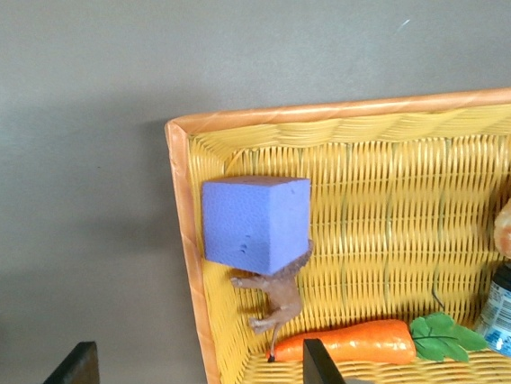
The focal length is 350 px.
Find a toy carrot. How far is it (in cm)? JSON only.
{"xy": [434, 337], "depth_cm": 32.8}
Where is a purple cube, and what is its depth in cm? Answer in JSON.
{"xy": [255, 215], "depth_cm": 23.8}
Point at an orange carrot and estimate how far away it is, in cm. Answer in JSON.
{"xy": [380, 340], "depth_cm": 33.5}
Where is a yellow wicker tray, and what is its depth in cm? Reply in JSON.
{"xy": [409, 173], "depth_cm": 31.2}
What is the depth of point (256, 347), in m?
0.36
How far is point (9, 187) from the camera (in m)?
0.32
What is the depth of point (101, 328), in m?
0.36
